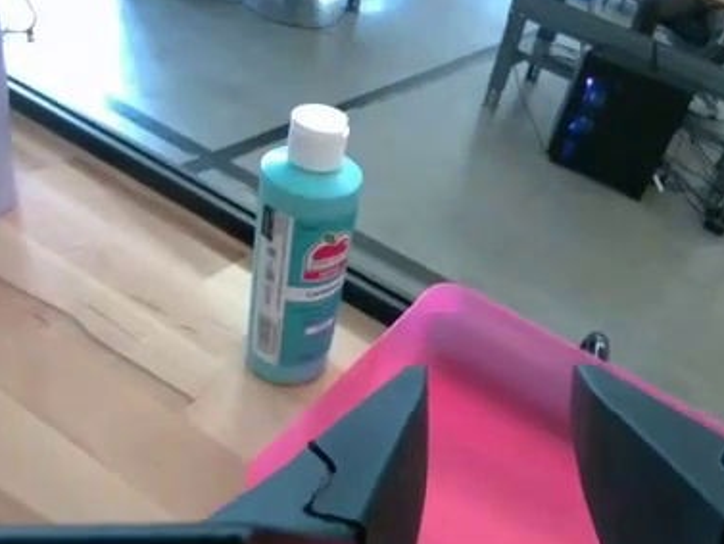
### Could you estimate how far the spot at pixel (413, 339) is from the camera? [mm] Return JSON.
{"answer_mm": 373}

### How far apart, point to point, are the spot at pixel (308, 473) and the spot at pixel (379, 74)? [mm] Return JSON.
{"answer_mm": 3154}

### Estimate the camera's range to the spot at pixel (659, 197). [mm] Return JSON.
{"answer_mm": 2600}

### Tell me if the spot at pixel (379, 74) is farther away than the spot at pixel (333, 350). Return JSON.
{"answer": true}

### Give me the direct distance from the spot at pixel (413, 339) to the spot at pixel (659, 197). [mm] Return JSON.
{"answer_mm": 2595}

